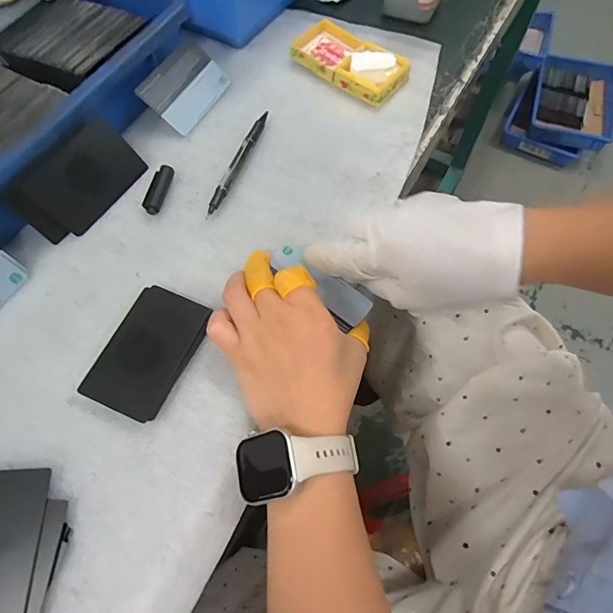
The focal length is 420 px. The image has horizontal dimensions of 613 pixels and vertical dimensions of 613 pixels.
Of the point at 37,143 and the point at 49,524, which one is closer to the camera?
the point at 49,524

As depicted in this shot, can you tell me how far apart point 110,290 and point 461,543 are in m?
0.392

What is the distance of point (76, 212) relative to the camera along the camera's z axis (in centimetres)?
32.8

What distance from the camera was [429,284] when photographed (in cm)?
27.2

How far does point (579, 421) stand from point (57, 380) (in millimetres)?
446

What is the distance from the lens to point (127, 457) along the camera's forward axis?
0.880ft

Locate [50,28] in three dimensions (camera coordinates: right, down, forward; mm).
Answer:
(-221, -240, 361)

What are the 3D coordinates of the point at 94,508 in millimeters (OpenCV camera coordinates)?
(-130, 123, 256)

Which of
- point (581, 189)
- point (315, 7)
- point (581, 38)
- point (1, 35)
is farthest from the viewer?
point (581, 38)

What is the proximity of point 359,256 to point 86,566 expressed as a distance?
0.252m

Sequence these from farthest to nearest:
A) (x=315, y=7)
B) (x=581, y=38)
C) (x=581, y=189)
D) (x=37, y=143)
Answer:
(x=581, y=38), (x=581, y=189), (x=315, y=7), (x=37, y=143)

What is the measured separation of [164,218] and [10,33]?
0.716ft

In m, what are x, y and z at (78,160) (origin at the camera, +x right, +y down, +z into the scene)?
(-0.176, -0.112, 0.322)

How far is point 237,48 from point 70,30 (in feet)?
0.502

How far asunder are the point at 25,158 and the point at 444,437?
1.437 ft

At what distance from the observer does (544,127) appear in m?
1.303

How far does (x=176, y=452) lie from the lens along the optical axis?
0.271 meters

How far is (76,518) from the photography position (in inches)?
9.96

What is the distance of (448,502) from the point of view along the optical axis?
0.436 meters

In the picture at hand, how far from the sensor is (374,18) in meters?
0.455

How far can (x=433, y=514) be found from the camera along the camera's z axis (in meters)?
0.447

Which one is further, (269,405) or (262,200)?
(262,200)

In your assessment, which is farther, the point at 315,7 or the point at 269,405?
the point at 315,7
